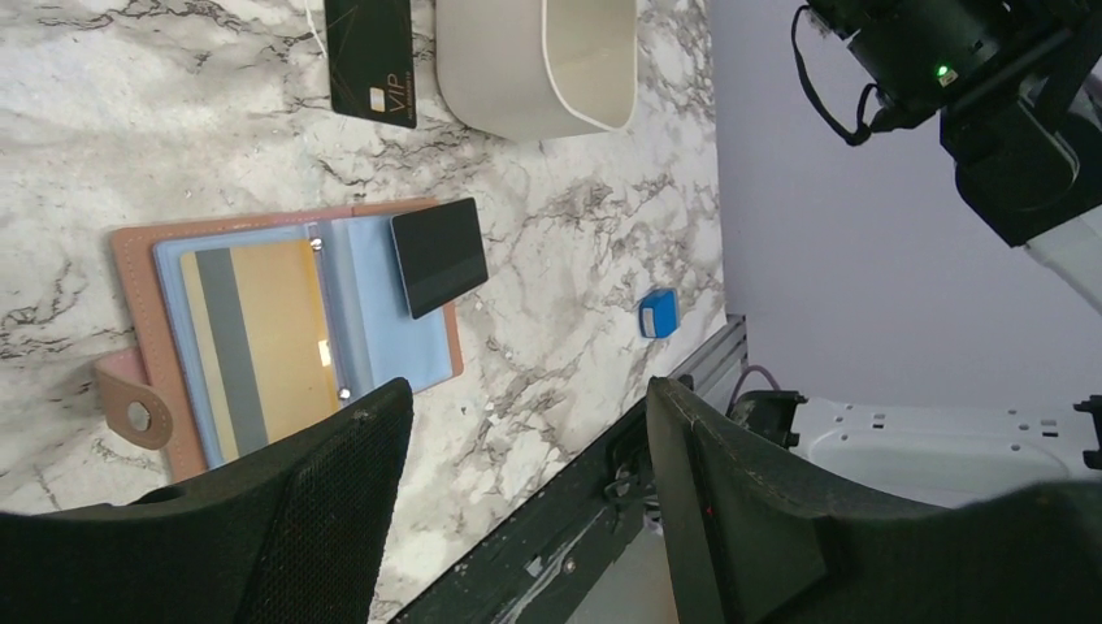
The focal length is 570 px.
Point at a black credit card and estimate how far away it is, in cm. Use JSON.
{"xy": [361, 61], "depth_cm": 27.9}
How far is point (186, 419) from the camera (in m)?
0.21
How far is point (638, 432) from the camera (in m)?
0.54
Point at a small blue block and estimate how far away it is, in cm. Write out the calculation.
Pixel: (659, 319)
Opposite edges: (659, 290), (659, 337)
Span in the image = 337 − 290 = 47 px
Real span ≈ 4.6 cm
Depth = focal length × real span / span in the image = 570 × 4.6 / 47 = 55.8 cm
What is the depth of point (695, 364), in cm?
67.8
